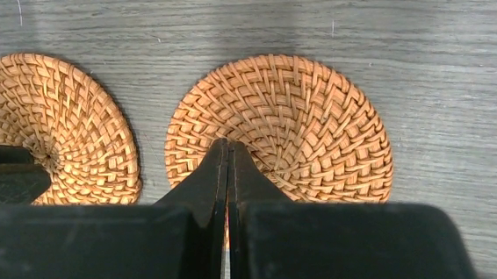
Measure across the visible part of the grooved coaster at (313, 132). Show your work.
Physical size: about 9.0 cm
Edge pixels: (174, 114), (388, 138)
Apparent size = sqrt((388 - 174)^2 + (138 - 114)^2) = 215 px
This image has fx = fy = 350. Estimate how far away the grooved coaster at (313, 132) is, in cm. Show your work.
Depth = focal length * physical size / apparent size = 350 * 9.0 / 215 = 14.7 cm
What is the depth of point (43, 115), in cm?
16.8
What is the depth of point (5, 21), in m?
0.167
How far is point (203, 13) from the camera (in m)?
0.144
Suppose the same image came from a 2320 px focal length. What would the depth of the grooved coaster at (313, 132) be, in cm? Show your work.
Depth = focal length * physical size / apparent size = 2320 * 9.0 / 215 = 97.1 cm
